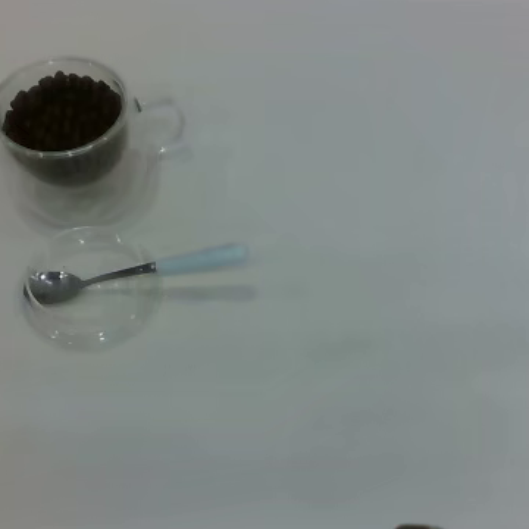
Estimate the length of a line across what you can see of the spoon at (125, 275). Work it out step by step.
Physical span ≈ 14.3 cm
Edge pixels: (24, 291), (246, 258)
Apparent span = sqrt((246 - 24)^2 + (291 - 258)^2) = 224 px
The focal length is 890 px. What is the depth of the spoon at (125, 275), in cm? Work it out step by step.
Distance from the camera = focal length * physical span / apparent span = 890 * 14.3 / 224 = 56.8 cm
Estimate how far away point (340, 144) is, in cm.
63.4
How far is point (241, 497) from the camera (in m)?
0.495
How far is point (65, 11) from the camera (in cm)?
71.8
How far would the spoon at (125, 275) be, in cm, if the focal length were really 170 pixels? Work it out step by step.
Distance from the camera = focal length * physical span / apparent span = 170 * 14.3 / 224 = 10.9 cm
